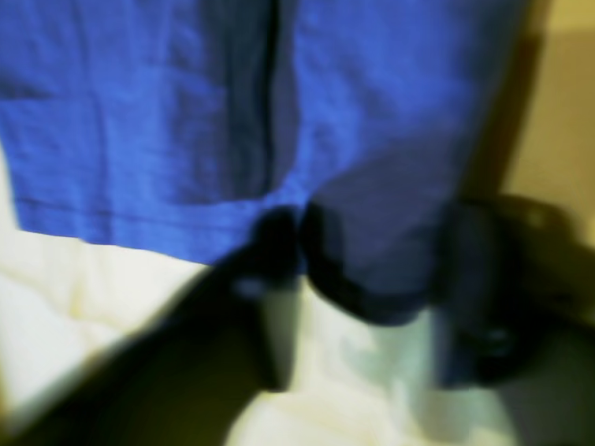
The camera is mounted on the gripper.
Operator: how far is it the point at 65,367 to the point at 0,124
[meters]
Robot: about 0.19 m
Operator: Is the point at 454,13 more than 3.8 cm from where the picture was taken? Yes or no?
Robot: yes
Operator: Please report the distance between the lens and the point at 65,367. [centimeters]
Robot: about 35 cm
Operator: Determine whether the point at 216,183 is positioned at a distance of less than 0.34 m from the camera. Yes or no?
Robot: yes
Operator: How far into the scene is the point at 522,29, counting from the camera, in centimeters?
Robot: about 9 cm
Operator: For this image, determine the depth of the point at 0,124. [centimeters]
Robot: about 25 cm
